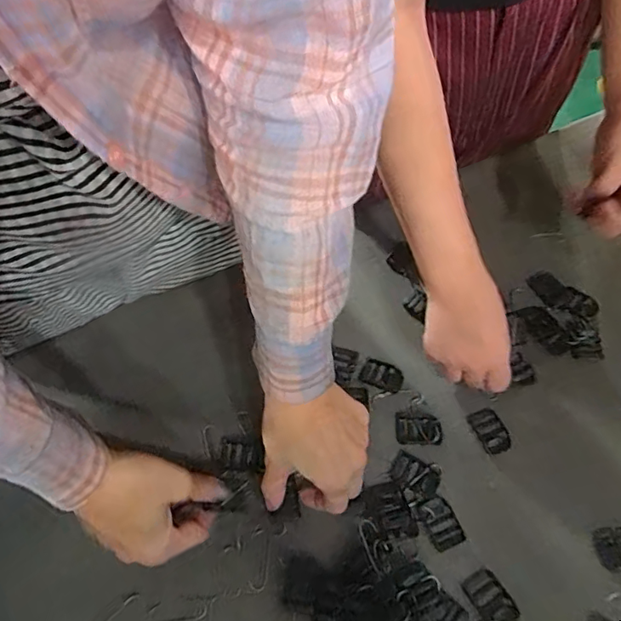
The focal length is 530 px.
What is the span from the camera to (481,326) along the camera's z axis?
43.9cm

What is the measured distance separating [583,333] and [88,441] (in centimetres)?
44.2

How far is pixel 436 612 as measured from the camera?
0.393m

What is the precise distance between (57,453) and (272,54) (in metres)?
0.252

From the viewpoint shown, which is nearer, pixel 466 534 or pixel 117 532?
pixel 117 532

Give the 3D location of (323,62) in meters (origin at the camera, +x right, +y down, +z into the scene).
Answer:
(0.006, -0.109, 0.231)

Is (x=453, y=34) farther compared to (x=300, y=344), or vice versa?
(x=453, y=34)

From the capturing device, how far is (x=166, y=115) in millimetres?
294

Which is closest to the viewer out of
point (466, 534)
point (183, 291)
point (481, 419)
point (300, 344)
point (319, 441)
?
point (300, 344)

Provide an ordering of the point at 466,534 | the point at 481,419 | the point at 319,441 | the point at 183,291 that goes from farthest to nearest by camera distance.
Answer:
the point at 183,291, the point at 481,419, the point at 466,534, the point at 319,441

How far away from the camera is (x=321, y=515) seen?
1.431 ft

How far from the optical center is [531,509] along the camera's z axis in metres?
0.435

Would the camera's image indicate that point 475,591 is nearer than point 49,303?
Yes

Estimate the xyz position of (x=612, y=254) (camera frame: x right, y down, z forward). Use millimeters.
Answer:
(326, -60, 575)

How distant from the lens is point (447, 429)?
47.3cm

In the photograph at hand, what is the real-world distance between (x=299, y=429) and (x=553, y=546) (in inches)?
8.92

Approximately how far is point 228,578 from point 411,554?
0.144 m

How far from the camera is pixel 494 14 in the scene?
17.70 inches

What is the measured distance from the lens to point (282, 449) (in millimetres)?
375

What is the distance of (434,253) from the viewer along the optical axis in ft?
1.424

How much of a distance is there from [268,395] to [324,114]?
194 mm

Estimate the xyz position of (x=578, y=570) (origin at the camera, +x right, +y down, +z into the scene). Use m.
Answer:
(0.203, 0.197, 0.407)

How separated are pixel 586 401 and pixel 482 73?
316mm
